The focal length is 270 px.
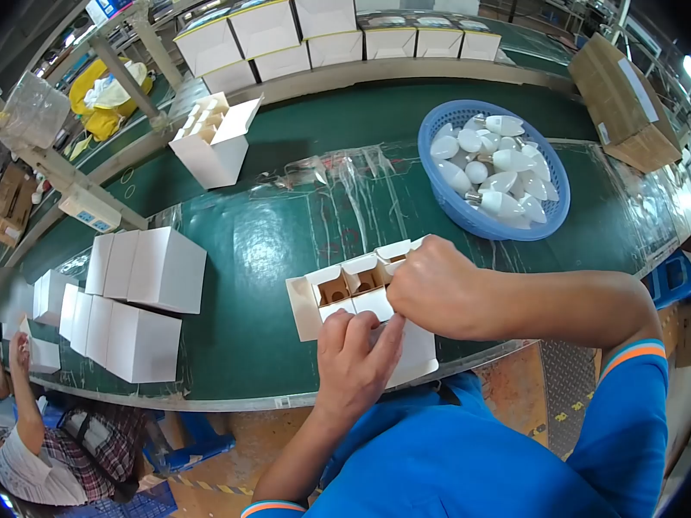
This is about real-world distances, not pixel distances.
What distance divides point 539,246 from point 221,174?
2.040 feet

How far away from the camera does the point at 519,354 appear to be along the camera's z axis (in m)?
1.009

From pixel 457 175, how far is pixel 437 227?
0.102 m

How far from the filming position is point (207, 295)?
1.367ft

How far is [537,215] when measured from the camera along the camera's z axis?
341mm

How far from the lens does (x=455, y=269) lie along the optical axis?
201 mm

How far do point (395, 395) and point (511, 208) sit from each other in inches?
13.59

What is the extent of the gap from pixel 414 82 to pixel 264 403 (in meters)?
0.821

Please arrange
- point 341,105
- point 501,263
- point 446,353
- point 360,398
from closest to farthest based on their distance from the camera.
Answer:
1. point 360,398
2. point 446,353
3. point 501,263
4. point 341,105

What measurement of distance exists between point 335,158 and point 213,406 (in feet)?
1.634

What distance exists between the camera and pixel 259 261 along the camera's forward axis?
1.386 feet

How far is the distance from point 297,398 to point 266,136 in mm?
588

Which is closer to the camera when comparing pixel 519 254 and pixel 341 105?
pixel 519 254

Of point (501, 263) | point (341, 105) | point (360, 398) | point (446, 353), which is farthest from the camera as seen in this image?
point (341, 105)

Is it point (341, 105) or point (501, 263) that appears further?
point (341, 105)

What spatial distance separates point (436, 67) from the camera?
543 mm

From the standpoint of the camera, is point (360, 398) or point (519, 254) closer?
point (360, 398)

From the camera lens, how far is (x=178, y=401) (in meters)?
0.354

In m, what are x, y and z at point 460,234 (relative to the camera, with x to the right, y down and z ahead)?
(0.197, -0.042, 0.423)

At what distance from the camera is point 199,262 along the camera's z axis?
0.411 m

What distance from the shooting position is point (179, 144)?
364 mm

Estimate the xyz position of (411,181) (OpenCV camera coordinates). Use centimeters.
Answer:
(12.2, -14.2, 46.0)

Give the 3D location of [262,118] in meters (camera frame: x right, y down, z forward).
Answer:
(-0.207, -0.356, 0.577)
